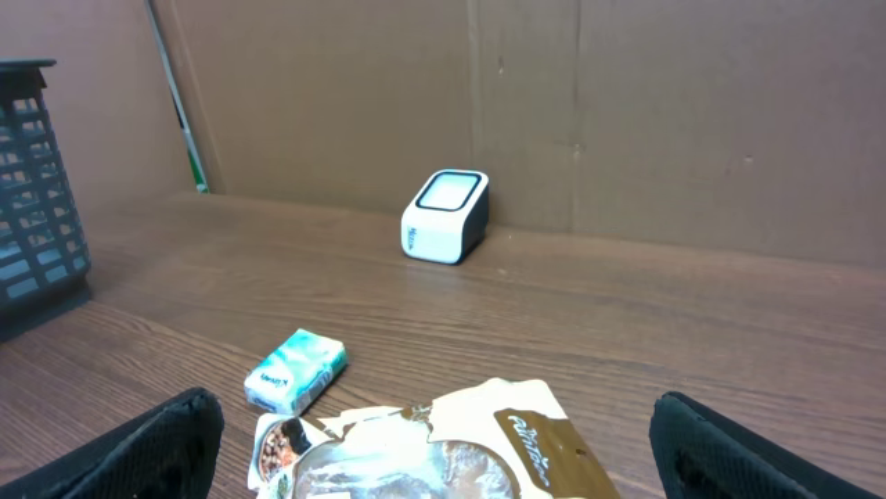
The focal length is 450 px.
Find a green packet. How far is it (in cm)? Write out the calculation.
Pixel: (294, 374)
Edge pixels: (262, 407), (330, 338)
Size in pixels = √((330 − 262)² + (407 − 338)²) = 97 px
Actual size ≈ 7.8 cm
Distance = focal length × actual size ÷ size in pixels = 450 × 7.8 ÷ 97 = 36.2 cm
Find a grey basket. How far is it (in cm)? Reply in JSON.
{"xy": [44, 254], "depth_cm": 50.4}
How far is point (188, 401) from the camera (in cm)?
8.4
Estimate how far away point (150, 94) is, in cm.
97.3
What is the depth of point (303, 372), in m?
0.363
